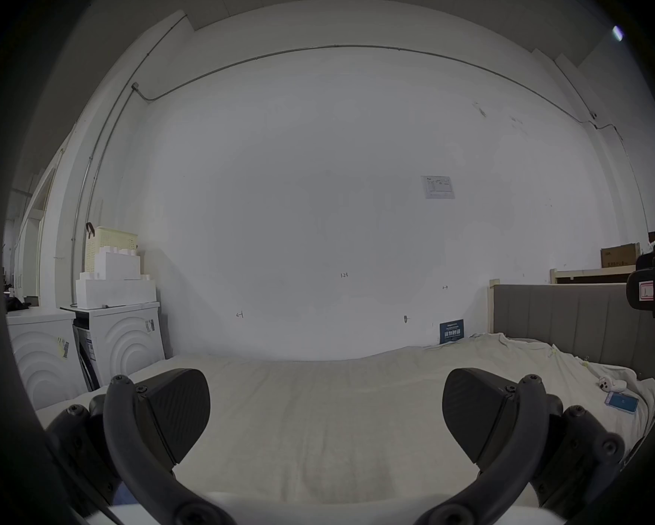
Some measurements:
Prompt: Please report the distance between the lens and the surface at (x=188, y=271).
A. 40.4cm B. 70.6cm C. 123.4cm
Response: C

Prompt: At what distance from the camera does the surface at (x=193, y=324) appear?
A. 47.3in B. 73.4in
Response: A

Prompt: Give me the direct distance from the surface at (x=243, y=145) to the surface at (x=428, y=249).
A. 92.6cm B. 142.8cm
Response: B

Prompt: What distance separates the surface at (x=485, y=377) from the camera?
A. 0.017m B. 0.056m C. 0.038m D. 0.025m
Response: B

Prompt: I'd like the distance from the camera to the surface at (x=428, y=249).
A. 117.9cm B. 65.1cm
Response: A

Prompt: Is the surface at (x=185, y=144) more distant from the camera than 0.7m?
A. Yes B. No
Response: A

